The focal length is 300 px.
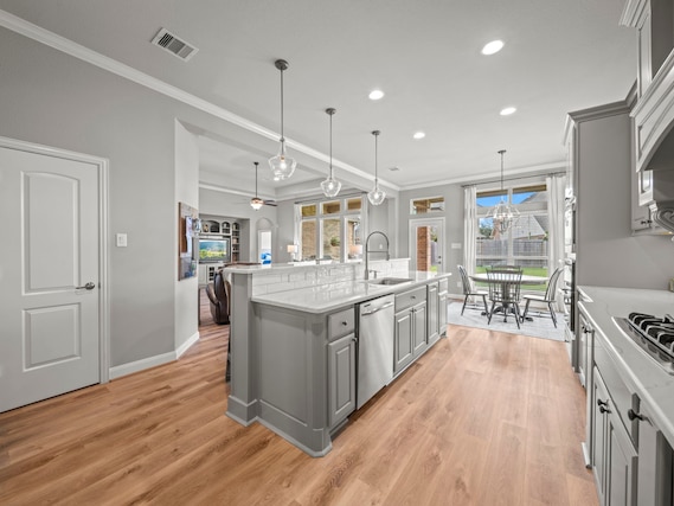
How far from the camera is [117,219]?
2758 mm

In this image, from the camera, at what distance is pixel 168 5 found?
2.12m

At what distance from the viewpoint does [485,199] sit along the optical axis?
727 centimetres

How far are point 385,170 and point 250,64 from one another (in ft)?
14.1

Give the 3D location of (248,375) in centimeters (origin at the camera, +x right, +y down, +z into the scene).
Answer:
(-65, 89, 213)

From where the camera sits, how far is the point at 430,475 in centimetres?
171

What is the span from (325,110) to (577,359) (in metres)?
3.92

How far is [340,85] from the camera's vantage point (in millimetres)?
3256

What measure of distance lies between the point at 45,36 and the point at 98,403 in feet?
9.82

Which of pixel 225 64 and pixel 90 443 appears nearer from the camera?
pixel 90 443

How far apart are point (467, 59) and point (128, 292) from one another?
12.9 ft

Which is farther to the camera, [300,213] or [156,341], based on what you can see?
[300,213]

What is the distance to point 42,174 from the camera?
90.9 inches

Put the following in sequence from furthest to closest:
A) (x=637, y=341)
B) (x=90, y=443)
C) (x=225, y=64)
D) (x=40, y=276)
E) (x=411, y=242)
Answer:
(x=411, y=242) > (x=225, y=64) > (x=40, y=276) > (x=90, y=443) > (x=637, y=341)

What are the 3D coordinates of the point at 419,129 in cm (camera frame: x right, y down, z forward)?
(122, -183, 450)

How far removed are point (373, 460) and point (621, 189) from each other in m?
3.09

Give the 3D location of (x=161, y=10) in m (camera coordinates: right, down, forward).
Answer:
(-1.31, -1.81, 2.15)

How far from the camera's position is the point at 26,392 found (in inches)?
88.4

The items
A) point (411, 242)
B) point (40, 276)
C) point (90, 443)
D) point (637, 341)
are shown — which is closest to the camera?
point (637, 341)

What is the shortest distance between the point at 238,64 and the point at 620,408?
3.49 m

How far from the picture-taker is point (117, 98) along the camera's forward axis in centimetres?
275

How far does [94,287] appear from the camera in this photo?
8.49 feet

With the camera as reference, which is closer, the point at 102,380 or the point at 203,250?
the point at 102,380
